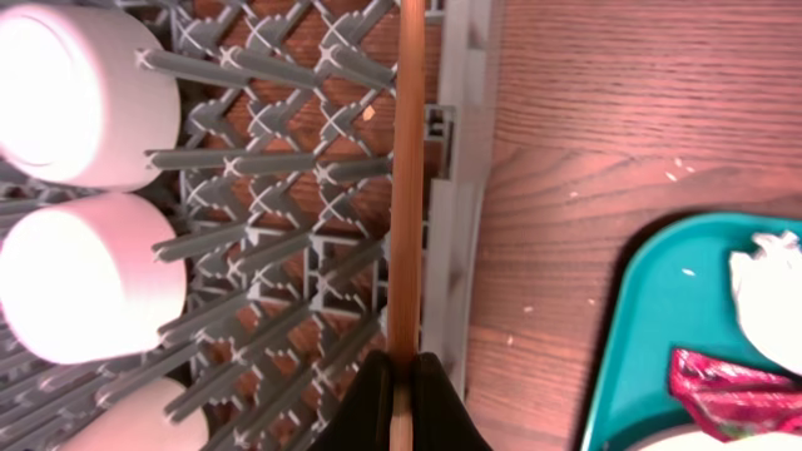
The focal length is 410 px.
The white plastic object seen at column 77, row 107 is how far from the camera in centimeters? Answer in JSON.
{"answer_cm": 21.4}
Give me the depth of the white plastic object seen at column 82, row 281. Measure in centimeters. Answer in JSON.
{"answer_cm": 24.4}
